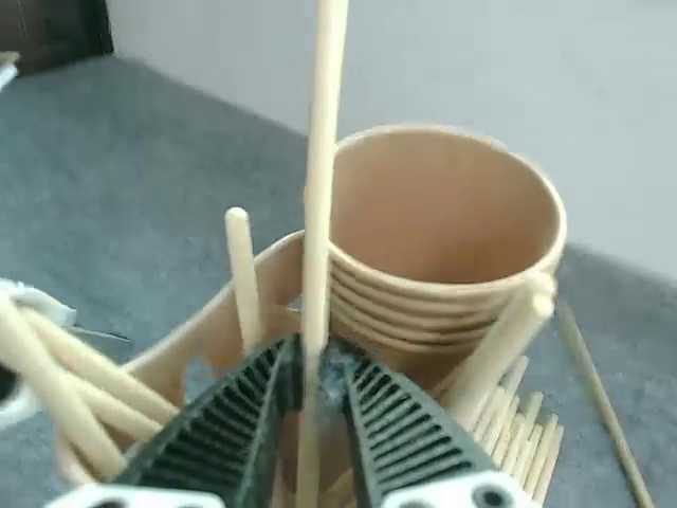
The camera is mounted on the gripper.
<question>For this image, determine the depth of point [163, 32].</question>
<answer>59.3 cm</answer>
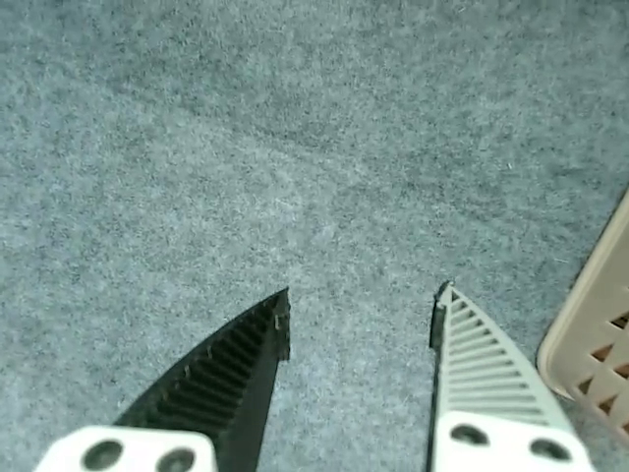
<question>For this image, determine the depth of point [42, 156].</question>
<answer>21.0 cm</answer>
